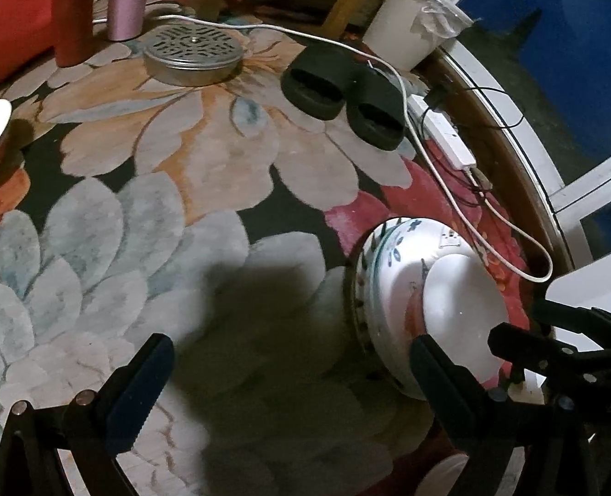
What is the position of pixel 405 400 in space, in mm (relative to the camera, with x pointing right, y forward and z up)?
(104, 246, -155)

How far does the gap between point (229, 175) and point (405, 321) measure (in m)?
0.211

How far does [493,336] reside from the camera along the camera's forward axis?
123mm

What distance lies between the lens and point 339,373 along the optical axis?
0.766ft

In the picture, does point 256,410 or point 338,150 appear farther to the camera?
point 338,150

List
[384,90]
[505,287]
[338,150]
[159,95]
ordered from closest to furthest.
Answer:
[159,95] → [338,150] → [384,90] → [505,287]

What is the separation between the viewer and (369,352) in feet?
0.725

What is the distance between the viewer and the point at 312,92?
13.66 inches

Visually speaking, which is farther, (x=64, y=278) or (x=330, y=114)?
(x=330, y=114)

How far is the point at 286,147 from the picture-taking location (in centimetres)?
31.2

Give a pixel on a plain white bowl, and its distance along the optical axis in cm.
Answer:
[463,313], 19.9 cm

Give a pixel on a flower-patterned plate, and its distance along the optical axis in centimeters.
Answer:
(392, 263), 27.1 centimeters

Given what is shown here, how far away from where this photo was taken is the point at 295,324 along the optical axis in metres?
0.236

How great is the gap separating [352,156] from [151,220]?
0.258 meters

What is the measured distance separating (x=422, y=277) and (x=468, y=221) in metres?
0.208

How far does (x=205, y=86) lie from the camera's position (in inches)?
11.89

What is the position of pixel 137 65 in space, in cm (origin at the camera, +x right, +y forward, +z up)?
(-22.4, 27.4, 25.2)

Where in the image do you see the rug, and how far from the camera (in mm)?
[213, 171], 260 mm

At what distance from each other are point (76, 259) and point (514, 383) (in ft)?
1.980

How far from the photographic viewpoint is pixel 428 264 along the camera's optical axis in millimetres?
296
